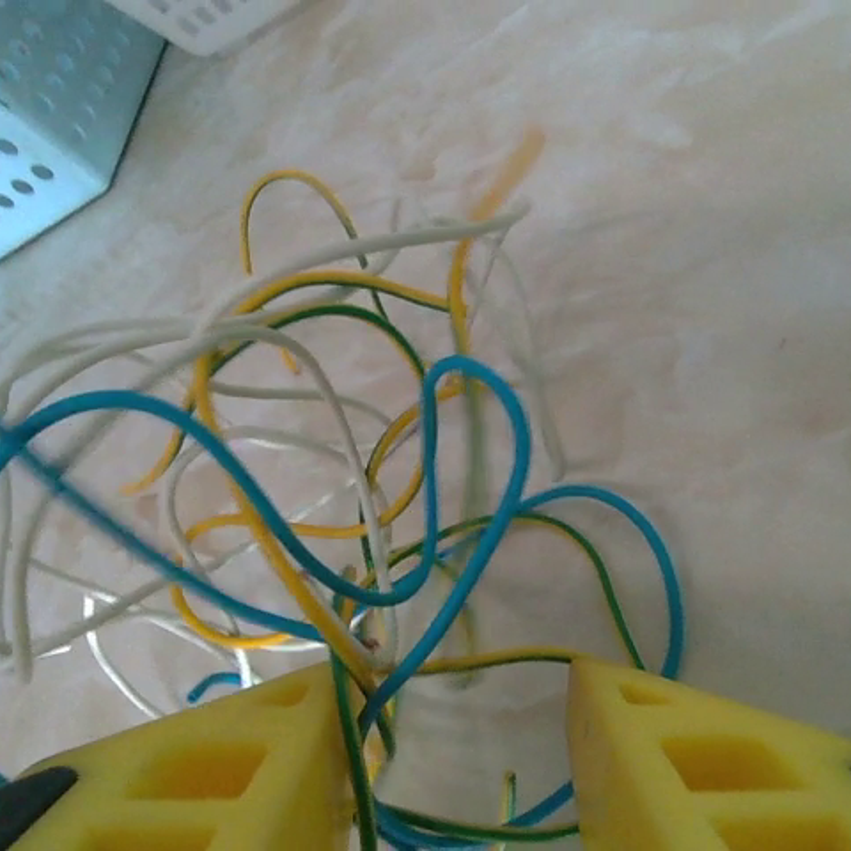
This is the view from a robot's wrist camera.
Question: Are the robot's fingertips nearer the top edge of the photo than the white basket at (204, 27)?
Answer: No

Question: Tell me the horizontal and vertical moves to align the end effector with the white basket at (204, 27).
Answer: 10.9 centimeters to the left / 10.0 centimeters up

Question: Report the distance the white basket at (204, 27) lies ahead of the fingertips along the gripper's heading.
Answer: Around 26.6 centimeters

